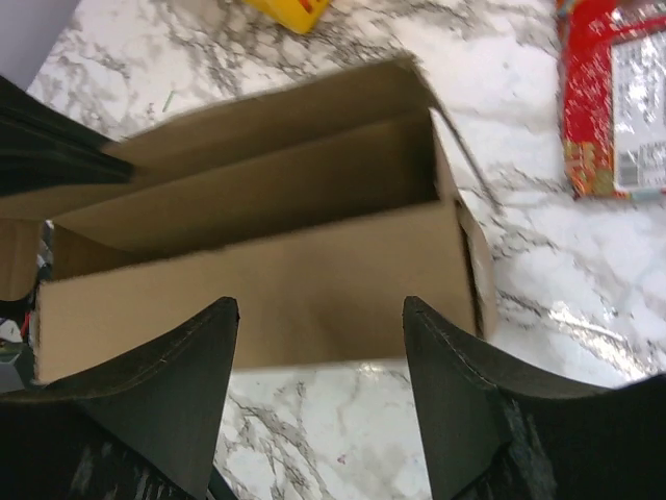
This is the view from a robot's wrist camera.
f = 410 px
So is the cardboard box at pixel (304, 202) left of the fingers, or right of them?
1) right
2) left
2) left
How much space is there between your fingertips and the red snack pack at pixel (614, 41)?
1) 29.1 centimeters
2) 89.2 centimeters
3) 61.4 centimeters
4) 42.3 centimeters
1) 29.1 centimeters
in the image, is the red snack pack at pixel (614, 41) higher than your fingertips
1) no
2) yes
2) yes
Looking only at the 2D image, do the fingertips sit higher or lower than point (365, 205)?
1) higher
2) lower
2) lower
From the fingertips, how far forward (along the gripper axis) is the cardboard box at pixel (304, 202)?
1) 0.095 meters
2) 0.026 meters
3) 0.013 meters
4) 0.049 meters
1) 0.095 meters
